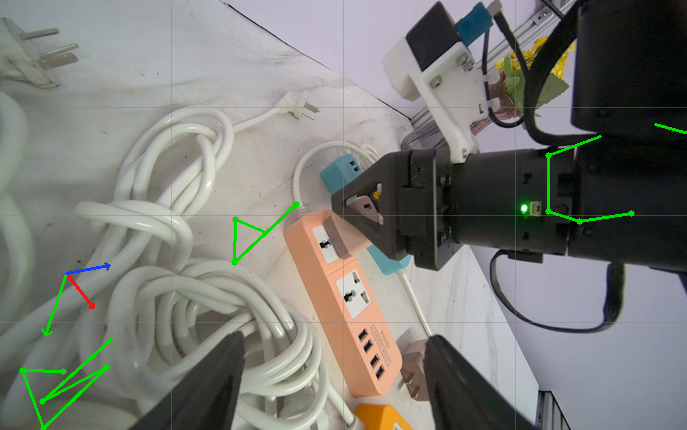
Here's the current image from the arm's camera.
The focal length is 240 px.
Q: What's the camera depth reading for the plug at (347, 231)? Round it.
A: About 22 centimeters
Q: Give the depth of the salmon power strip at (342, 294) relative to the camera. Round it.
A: About 22 centimeters
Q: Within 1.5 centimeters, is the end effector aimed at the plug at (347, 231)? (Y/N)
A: N
